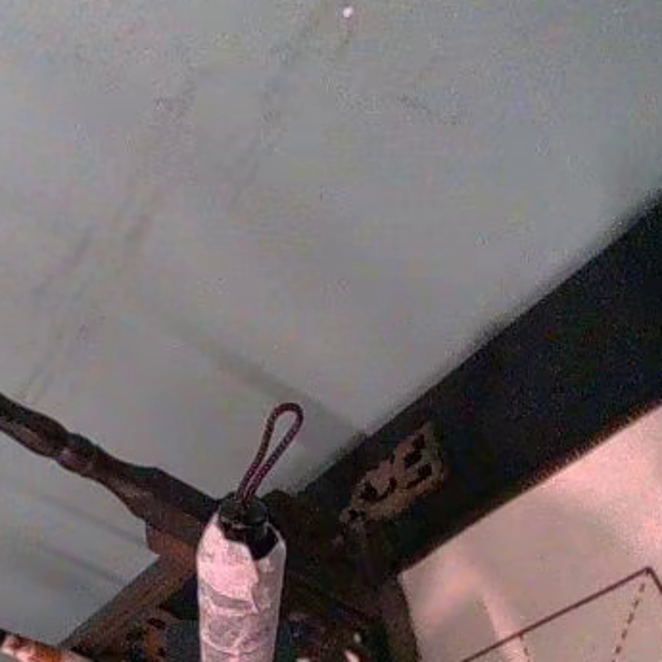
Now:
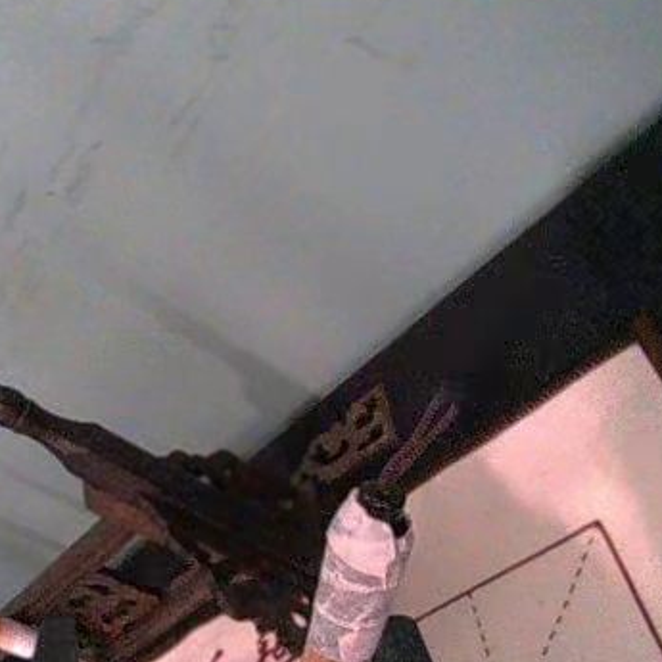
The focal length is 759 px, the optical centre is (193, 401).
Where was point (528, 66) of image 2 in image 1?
[574, 119]
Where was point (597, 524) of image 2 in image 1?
[649, 571]
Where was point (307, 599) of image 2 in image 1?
[358, 636]
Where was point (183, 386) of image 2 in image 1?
[233, 423]
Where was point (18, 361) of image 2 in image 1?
[75, 399]
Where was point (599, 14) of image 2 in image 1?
[645, 69]
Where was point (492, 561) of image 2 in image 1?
[543, 604]
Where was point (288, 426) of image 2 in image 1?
[336, 462]
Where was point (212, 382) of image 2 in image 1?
[261, 419]
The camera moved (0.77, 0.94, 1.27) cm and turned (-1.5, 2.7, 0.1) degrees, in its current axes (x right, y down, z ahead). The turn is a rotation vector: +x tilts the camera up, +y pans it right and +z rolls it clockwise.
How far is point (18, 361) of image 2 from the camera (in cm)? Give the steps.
In image 1: (75, 399)
Lens distortion: small
With the camera's turn undone = (75, 399) rotated by (1.5, -2.7, -0.1) degrees = (38, 379)
Parallax in x = 38 − 18 = 20 px
Pixels from centre = 38 − 193 = -155 px
Depth = (focal length × move right − pixels from centre × move ahead) / parallax = (759 × 0.77 − (-155) × 1.27) / 20 = (584.43 − (-196.85)) / 20 = 781.28 / 20 = 39.1 cm
